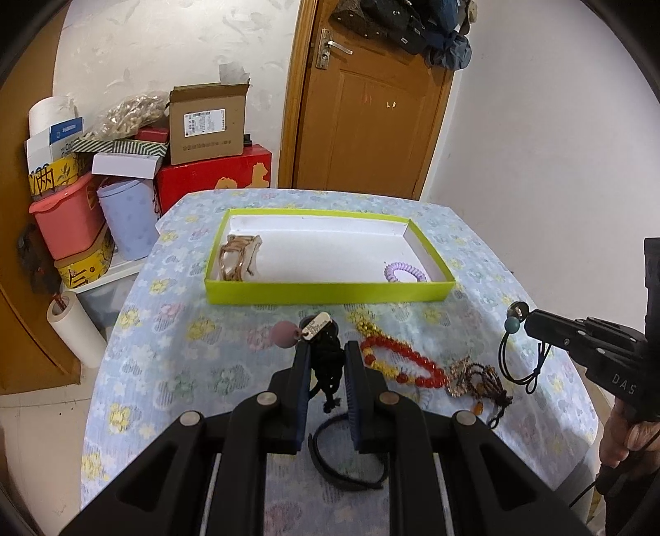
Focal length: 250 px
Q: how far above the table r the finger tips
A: 8.0 cm
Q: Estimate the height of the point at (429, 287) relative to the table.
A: 2.4 cm
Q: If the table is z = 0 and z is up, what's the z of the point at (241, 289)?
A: 2.3 cm
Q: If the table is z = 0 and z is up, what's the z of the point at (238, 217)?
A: 2.0 cm
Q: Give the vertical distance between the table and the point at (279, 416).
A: 10.9 cm
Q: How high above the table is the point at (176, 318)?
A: 0.0 cm
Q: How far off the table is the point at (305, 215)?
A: 2.3 cm
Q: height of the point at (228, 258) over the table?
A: 5.1 cm
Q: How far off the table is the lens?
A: 19.3 cm
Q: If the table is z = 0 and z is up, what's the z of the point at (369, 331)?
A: 0.0 cm
